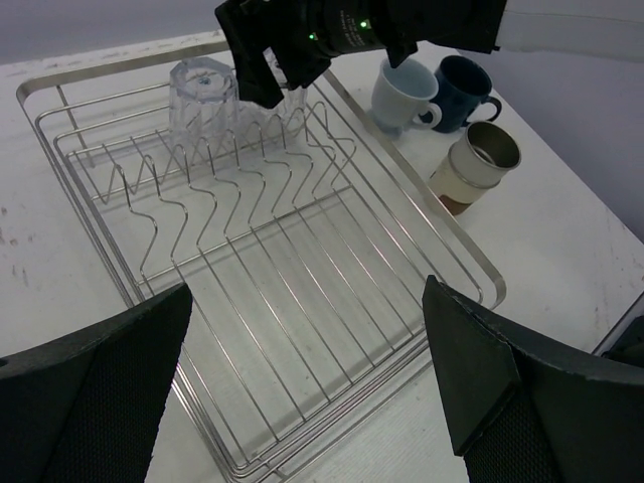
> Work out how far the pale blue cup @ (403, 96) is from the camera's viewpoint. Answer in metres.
approx. 0.520 m
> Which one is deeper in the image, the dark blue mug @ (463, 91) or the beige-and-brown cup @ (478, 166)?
the dark blue mug
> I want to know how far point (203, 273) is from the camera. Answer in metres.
approx. 0.423 m
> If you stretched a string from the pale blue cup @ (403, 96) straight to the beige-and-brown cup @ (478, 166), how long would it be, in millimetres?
approx. 140 mm
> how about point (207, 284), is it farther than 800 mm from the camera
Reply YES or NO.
NO
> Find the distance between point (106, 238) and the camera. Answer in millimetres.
approx. 407 mm
